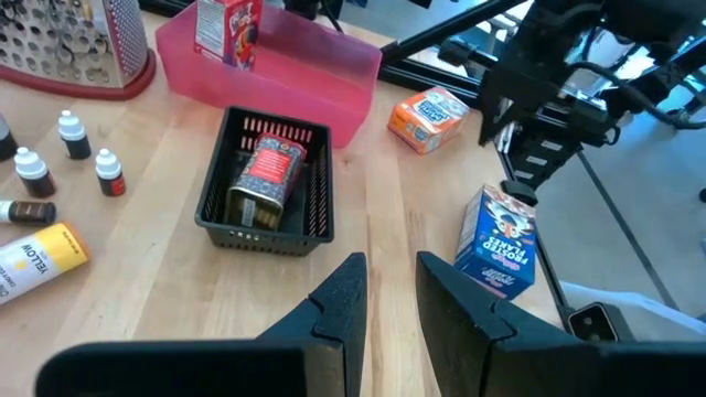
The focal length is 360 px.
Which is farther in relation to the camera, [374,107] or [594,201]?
[594,201]

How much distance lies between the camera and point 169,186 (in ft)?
1.13

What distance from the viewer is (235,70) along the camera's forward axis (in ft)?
1.28

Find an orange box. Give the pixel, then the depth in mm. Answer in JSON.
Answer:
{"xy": [435, 116], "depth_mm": 502}

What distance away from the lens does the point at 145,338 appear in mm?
259

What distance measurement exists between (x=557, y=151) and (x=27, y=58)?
2.674 ft

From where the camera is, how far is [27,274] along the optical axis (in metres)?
0.24

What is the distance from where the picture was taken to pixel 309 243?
1.007 ft

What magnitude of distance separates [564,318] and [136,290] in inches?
16.77

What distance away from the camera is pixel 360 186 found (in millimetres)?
429

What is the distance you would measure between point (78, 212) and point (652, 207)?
300.2cm

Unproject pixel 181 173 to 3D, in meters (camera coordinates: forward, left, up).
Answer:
(0.359, 0.176, 0.029)

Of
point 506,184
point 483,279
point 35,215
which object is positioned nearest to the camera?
point 35,215

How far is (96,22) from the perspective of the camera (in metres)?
0.34

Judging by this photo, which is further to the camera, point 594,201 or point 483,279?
point 594,201

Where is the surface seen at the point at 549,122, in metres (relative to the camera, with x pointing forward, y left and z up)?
(0.672, -0.367, 0.150)

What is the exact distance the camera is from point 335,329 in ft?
0.20

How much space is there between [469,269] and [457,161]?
0.20 m
